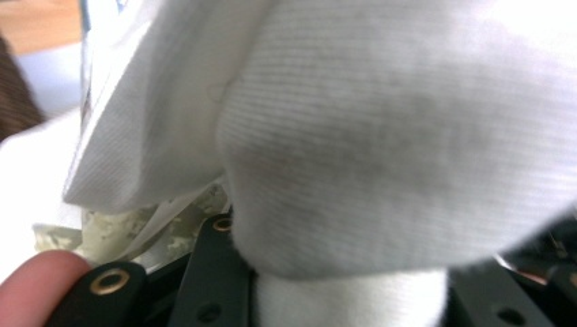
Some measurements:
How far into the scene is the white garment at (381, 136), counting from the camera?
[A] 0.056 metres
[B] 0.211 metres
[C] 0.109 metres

A

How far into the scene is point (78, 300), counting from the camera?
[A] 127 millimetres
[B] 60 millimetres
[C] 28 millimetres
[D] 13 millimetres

B

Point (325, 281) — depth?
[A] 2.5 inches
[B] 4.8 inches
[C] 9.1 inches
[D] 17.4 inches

A

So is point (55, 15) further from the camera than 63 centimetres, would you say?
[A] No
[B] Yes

A

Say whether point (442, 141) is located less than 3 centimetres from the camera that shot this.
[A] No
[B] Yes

A

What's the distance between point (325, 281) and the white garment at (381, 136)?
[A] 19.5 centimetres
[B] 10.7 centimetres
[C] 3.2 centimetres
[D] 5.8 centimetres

C

